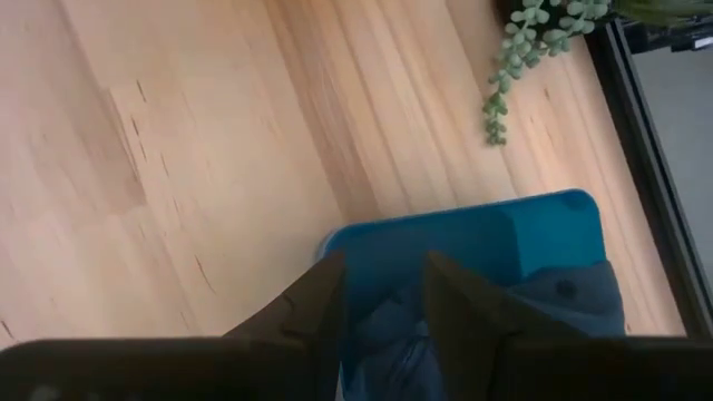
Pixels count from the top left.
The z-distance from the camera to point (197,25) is 0.233m.
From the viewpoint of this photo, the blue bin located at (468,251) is 0.280m away.
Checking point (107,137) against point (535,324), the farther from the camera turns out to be point (107,137).
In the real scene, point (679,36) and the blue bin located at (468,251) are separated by 1.194m, point to point.
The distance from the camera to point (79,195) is 0.208m.
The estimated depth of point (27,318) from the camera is 0.198m.
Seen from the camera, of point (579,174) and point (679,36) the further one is point (679,36).
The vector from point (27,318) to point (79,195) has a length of 0.072m.
